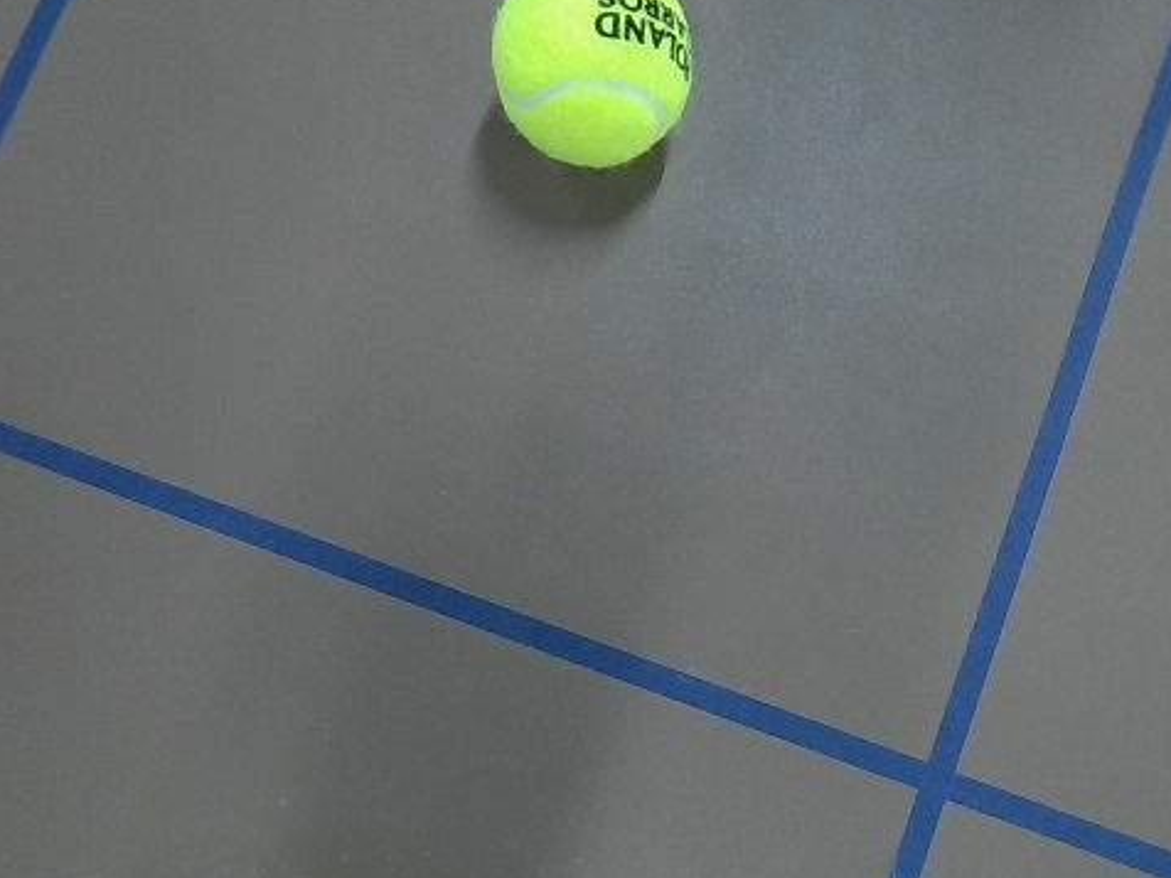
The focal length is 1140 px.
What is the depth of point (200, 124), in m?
0.416
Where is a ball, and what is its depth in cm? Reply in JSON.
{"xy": [591, 43], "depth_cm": 35.6}
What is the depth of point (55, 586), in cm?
39.6
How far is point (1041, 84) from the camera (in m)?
0.423
